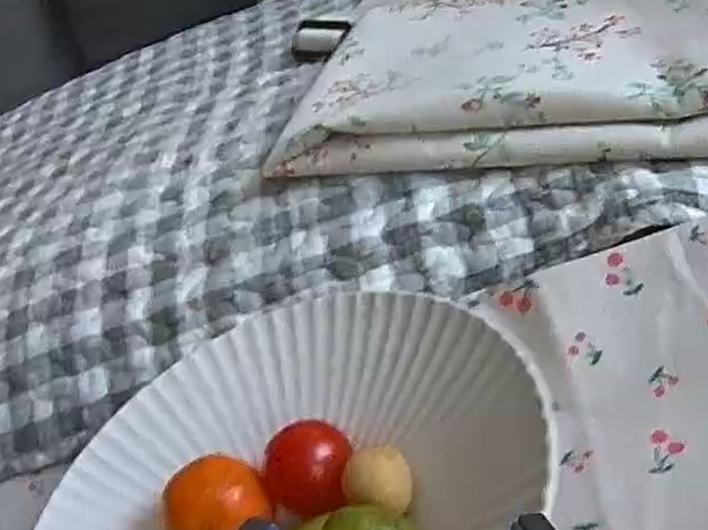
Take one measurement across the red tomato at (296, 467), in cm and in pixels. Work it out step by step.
True span ≈ 3.1 cm
Opposite edges: (263, 463), (345, 474)
Apparent span = √((345 − 263)² + (474 − 463)²) = 83 px
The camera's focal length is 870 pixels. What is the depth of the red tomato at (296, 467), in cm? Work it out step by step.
Distance = focal length × true span ÷ apparent span = 870 × 3.1 ÷ 83 = 32.5 cm
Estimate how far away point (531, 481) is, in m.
0.255
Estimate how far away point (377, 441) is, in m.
0.329
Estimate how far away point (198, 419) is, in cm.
36.6
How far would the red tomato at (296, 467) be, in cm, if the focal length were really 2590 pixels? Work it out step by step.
Distance = focal length × true span ÷ apparent span = 2590 × 3.1 ÷ 83 = 96.7 cm
